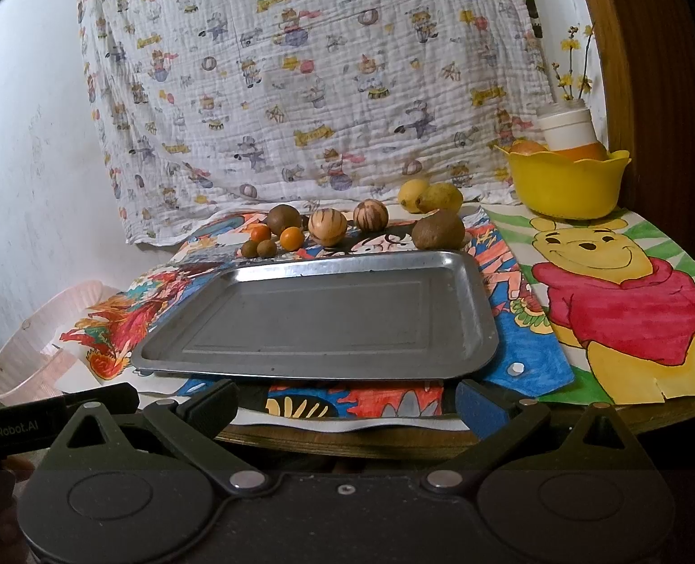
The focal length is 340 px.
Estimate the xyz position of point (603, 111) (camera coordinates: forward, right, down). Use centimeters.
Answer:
(36.2, 39.8, -27.6)

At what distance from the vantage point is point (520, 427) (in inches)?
2.65

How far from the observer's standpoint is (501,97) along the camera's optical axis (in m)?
0.47

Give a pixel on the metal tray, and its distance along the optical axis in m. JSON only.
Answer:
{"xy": [324, 324], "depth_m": 0.286}

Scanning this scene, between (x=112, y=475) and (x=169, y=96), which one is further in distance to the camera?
(x=169, y=96)

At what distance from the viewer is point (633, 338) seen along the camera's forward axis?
0.18 metres

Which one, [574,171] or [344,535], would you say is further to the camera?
[574,171]

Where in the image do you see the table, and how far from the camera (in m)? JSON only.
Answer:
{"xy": [343, 441], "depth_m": 0.177}

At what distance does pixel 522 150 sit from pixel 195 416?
0.50 metres

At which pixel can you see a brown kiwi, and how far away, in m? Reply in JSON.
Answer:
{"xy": [284, 219], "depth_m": 0.528}

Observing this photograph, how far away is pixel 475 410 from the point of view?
100 mm

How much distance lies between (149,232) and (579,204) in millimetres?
884

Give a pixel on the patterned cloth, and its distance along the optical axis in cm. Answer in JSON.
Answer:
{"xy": [321, 104], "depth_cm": 52.8}

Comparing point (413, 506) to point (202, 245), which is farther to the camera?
point (202, 245)

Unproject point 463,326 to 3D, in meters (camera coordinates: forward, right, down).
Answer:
(0.240, 0.087, 0.032)

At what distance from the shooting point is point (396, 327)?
0.26 meters

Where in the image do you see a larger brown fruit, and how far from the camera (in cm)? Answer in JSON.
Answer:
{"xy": [438, 229], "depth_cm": 36.1}

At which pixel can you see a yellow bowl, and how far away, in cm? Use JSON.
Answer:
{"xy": [568, 184], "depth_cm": 35.8}

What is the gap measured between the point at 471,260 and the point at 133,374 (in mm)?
345

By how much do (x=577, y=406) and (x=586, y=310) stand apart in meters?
0.11

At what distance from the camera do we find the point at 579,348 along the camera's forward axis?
7.07 inches

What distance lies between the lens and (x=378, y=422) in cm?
17.7

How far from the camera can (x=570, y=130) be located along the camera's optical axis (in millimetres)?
337
